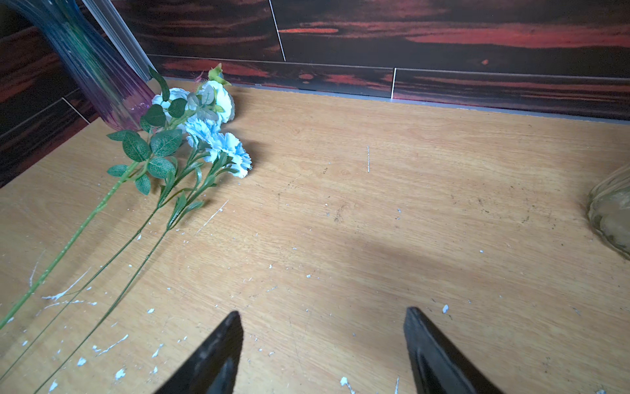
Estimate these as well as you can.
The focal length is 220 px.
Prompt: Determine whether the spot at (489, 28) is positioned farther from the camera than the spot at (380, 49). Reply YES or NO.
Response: NO.

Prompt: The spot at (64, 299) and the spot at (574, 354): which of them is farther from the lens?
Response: The farther one is the spot at (64, 299).

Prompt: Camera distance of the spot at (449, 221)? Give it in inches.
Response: Looks like 10.3 inches.

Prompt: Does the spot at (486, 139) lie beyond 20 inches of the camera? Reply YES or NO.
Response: NO.

